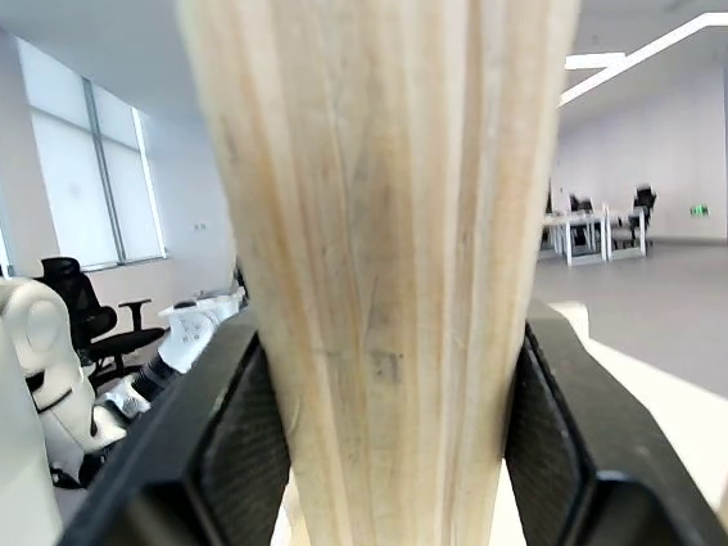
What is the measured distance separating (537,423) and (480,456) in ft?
0.06

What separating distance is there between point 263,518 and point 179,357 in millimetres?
391

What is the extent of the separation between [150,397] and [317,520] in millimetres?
418

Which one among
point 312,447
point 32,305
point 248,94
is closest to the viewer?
point 248,94

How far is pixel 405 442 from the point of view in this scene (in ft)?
0.23

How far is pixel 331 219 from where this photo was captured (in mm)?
57

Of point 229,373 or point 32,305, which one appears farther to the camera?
point 32,305

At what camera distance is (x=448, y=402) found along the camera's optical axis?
2.61 inches

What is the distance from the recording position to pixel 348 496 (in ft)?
0.26

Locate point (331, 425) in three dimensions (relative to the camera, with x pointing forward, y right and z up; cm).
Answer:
(7.2, -0.6, -2.8)

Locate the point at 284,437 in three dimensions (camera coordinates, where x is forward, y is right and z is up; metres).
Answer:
(0.076, -0.015, -0.032)

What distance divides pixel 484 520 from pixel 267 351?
62 millimetres

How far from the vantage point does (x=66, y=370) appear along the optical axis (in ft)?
1.27

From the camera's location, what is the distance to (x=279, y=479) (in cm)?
7.4

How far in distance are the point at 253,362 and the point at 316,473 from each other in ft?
0.10

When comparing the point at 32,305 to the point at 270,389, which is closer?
the point at 270,389

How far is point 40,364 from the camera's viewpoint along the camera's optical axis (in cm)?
37.1

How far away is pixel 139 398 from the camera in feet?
1.43

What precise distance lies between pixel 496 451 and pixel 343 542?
0.04 m

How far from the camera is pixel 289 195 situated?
5.7 centimetres

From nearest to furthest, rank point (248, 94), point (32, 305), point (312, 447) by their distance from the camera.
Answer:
point (248, 94) → point (312, 447) → point (32, 305)

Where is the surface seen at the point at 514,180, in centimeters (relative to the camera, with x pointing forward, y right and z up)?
(5.4, 2.1, 1.3)
